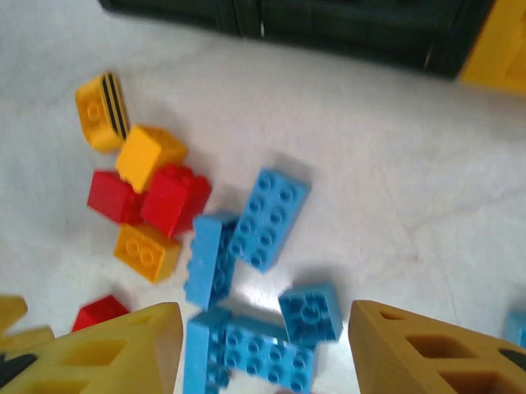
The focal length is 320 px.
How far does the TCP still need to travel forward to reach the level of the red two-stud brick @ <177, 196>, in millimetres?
132
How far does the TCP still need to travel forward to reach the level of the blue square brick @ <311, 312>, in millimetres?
89
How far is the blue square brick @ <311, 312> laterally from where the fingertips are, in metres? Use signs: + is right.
+0.032
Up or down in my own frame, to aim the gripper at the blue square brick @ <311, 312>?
down
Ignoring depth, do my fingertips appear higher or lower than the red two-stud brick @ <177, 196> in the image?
lower
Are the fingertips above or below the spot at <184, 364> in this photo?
above
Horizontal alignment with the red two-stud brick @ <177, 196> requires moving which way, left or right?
left
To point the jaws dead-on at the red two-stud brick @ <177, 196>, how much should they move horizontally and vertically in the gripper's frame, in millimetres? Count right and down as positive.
(-58, +25)
